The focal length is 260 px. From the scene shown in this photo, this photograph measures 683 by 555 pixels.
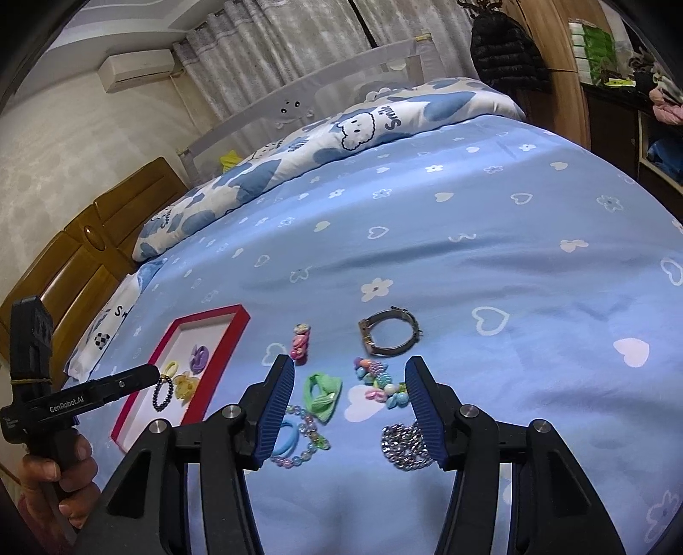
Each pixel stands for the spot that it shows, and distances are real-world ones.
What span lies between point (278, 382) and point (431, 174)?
53.3 centimetres

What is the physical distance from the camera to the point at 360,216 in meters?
0.472

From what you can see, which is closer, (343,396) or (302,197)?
(343,396)

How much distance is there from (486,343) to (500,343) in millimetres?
13

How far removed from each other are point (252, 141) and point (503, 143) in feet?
4.850

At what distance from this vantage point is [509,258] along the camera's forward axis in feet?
0.811

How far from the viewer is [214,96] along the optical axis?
158.2cm

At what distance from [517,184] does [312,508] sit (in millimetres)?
504

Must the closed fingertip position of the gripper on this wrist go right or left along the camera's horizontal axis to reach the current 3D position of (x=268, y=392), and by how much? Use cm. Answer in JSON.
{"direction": "left", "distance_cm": 3.0}

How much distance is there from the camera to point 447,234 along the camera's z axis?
1.081ft

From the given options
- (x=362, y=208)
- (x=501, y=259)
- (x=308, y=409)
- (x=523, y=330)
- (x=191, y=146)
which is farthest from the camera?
(x=191, y=146)

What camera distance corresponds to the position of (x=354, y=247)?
0.403 m

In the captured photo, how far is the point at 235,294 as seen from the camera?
458 mm

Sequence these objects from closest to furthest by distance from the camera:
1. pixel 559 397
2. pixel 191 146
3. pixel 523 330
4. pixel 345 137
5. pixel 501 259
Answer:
pixel 559 397 → pixel 523 330 → pixel 501 259 → pixel 345 137 → pixel 191 146

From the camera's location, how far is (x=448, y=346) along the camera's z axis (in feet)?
0.703

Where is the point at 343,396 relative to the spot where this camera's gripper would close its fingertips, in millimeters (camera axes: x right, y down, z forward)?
(-4, 55, 92)

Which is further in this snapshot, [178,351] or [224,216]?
[224,216]

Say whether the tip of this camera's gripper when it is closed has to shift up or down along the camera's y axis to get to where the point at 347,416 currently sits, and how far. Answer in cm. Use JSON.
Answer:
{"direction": "down", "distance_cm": 6.6}

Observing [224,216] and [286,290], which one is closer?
[286,290]

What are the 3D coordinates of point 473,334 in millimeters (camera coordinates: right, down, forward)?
(112, 36, 211)

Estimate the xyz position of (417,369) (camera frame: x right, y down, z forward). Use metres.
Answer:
(0.029, 0.031, 0.103)

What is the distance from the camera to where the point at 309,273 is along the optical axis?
40.1cm

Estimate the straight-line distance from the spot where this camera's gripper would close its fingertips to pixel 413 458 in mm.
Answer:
97

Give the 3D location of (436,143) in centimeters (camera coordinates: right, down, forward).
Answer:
(26.8, -44.9, 65.9)

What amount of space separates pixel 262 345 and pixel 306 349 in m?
0.074

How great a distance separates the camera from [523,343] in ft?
0.584

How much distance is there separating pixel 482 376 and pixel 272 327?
0.265 m
